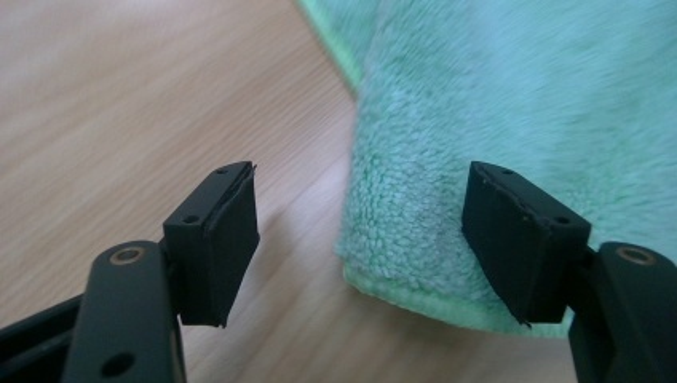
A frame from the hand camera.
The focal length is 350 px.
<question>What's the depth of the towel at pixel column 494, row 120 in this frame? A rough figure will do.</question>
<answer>11cm</answer>
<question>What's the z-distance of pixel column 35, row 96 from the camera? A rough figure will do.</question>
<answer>14cm</answer>
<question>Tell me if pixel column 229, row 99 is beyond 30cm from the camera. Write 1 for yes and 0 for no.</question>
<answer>0</answer>
